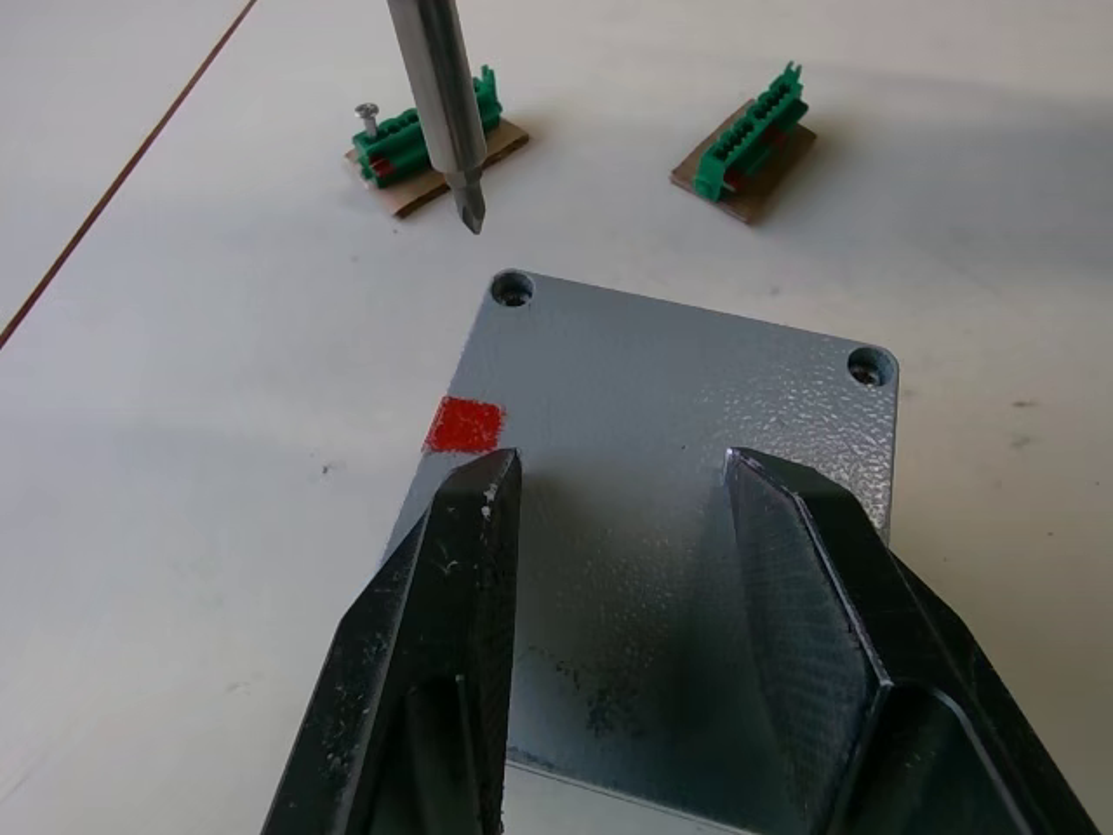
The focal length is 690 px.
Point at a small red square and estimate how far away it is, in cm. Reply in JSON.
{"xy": [463, 423], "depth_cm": 10.7}
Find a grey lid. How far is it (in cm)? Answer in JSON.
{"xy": [668, 451], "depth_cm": 10.4}
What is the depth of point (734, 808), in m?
0.080
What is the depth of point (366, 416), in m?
0.168
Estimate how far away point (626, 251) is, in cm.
19.5
